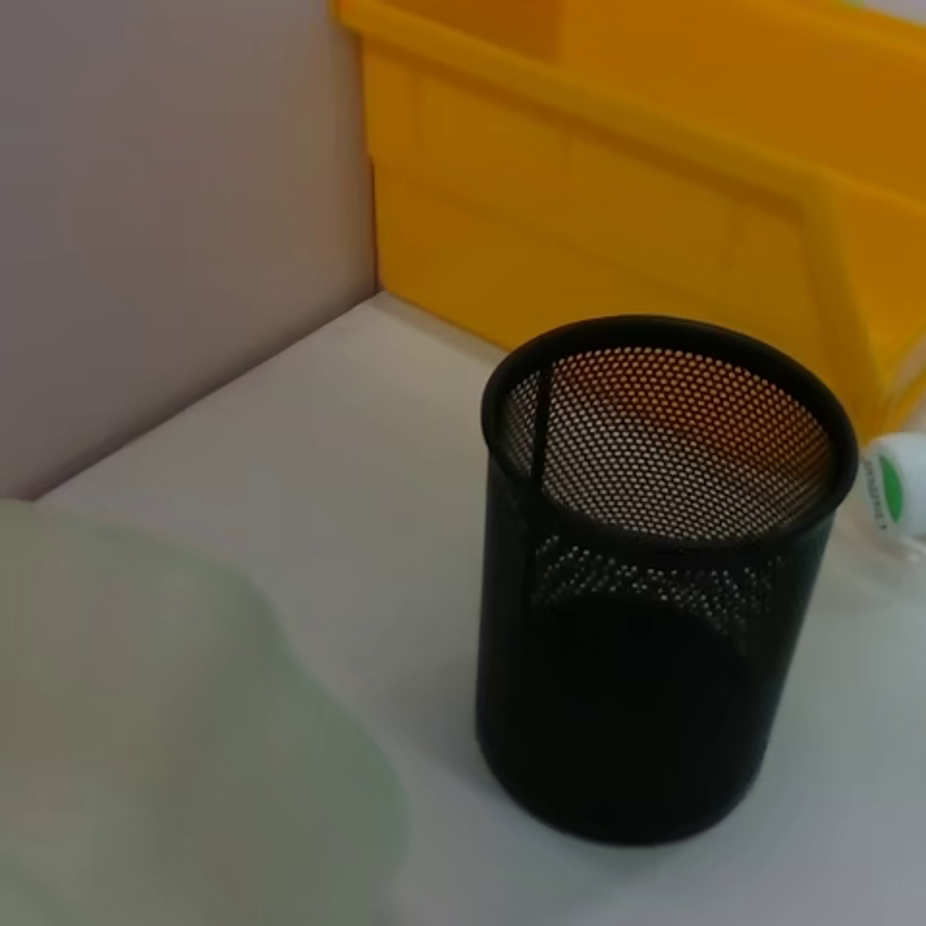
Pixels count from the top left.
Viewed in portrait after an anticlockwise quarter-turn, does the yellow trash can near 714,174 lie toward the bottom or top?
top

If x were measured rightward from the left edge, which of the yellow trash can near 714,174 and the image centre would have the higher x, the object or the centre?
the object

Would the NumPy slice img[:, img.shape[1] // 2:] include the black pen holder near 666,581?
yes

